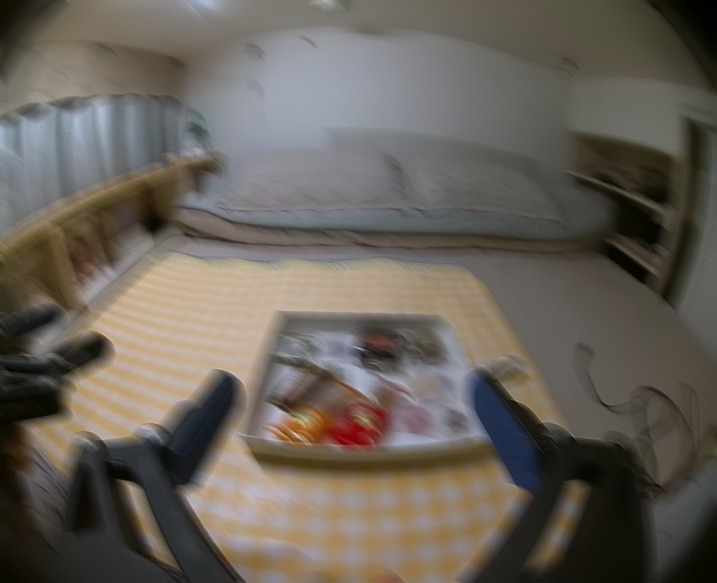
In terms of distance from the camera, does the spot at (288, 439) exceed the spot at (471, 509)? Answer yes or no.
Yes

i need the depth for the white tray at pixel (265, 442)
10.7 inches

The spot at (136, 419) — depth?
11.7 inches

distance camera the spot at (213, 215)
35.2 inches

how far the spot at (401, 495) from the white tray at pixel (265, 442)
6.7 inches

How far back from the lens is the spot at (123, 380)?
14.0 inches

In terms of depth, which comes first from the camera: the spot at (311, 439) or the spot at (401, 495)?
The spot at (401, 495)

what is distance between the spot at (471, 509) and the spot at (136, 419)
19.0 inches

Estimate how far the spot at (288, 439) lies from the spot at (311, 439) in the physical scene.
1.2 inches

